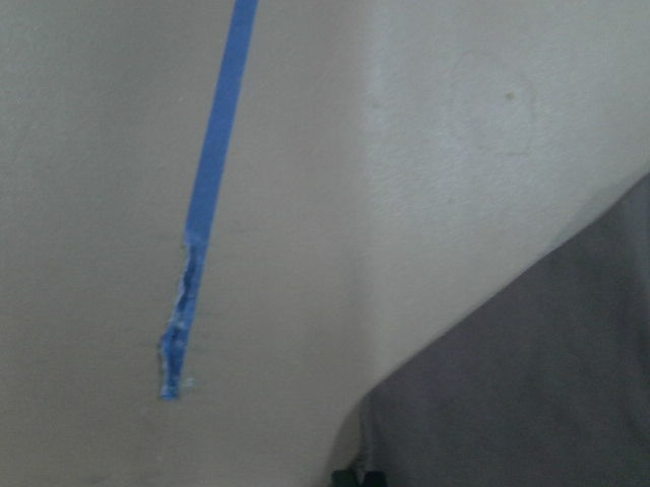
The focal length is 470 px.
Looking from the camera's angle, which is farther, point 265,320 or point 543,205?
point 543,205

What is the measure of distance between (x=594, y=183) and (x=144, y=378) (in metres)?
0.197

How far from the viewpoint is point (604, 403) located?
0.179 metres

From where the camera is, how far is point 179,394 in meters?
0.166

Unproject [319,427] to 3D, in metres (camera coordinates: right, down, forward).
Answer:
(-0.002, 0.064, 0.167)

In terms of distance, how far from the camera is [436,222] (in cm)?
19.1

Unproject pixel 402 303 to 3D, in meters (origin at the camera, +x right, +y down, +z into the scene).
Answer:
(0.030, 0.022, 0.182)

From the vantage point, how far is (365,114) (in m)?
0.201

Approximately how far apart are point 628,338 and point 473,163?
0.092 meters

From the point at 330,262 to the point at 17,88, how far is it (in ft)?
0.473

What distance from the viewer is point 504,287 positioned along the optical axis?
187 mm

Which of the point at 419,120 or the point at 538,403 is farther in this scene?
the point at 419,120

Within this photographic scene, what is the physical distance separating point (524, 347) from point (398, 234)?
6.5 centimetres

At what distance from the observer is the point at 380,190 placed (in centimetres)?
19.3

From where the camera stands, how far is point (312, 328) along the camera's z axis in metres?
0.176

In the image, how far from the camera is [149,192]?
0.183 m

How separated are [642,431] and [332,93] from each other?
0.593 feet

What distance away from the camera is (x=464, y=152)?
0.201 meters

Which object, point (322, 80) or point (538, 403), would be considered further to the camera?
point (322, 80)

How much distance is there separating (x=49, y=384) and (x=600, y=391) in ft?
0.661

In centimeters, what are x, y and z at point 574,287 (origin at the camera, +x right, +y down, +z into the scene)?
(10.0, 1.7, 19.0)
